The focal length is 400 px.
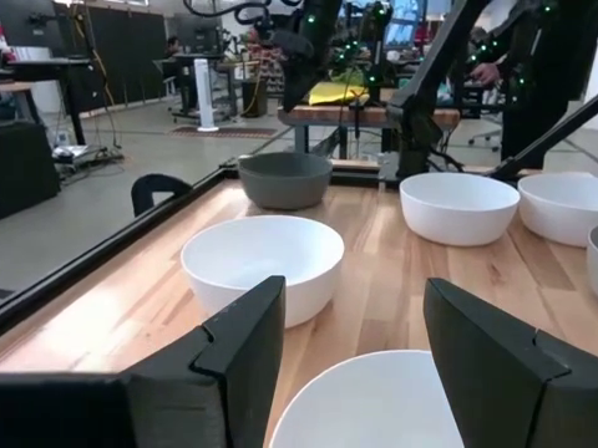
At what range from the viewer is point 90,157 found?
4.276 meters

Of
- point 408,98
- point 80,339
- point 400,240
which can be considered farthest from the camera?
point 408,98

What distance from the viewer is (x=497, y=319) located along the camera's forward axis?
0.076 meters

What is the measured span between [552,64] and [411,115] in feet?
3.610

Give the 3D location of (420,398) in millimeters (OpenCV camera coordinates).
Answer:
(82, 118, 264)

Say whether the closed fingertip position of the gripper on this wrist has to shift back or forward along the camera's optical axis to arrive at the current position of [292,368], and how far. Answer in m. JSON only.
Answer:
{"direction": "forward", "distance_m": 0.224}

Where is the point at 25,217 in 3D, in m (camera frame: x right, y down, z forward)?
(-2.059, -0.050, 3.167)

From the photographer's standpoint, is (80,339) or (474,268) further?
(474,268)

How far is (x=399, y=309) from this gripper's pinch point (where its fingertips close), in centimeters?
31.2

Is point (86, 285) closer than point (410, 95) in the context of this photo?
Yes

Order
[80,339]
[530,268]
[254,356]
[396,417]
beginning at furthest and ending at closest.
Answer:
[530,268] > [80,339] > [396,417] > [254,356]

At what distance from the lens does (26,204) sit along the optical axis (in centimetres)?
333.1

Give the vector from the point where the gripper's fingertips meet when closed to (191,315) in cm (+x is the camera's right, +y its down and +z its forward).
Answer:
(-12.4, 7.1, 29.9)

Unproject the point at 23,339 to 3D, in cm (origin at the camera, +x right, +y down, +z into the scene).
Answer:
(-25.3, 10.6, 38.4)

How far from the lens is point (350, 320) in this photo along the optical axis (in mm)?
388

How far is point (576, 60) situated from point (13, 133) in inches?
142.95

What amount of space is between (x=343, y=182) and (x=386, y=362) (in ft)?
1.798

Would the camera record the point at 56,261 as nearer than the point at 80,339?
No

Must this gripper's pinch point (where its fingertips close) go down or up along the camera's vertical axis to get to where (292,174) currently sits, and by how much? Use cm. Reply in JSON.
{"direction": "up", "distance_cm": 11.3}

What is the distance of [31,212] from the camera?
324.6 cm

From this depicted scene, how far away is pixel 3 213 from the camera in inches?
124.04

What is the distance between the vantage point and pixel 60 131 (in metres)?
4.516

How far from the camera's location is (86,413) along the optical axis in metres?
0.036

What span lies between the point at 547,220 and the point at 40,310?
1.993 ft

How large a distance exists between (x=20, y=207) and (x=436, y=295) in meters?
3.881

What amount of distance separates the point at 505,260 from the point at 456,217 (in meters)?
0.082

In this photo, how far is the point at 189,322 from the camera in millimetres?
395
